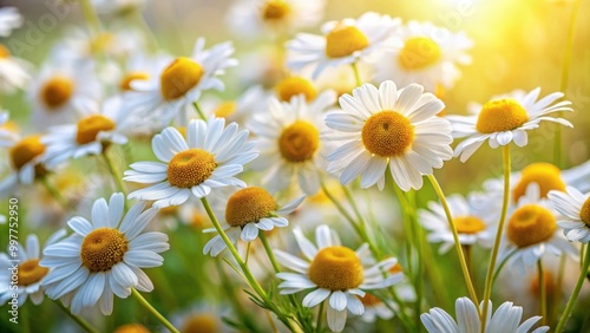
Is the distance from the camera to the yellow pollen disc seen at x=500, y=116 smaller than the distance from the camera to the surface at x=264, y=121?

yes

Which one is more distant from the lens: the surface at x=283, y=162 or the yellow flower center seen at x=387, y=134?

The surface at x=283, y=162 is farther.

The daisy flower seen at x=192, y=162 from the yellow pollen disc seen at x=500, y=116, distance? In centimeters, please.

Close to 9.0 cm.

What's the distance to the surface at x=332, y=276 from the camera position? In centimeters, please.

Roughly 30.3 cm from the viewpoint.

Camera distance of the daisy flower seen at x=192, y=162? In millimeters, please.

297 mm.

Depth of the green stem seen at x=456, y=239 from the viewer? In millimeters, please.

Close to 278 mm.

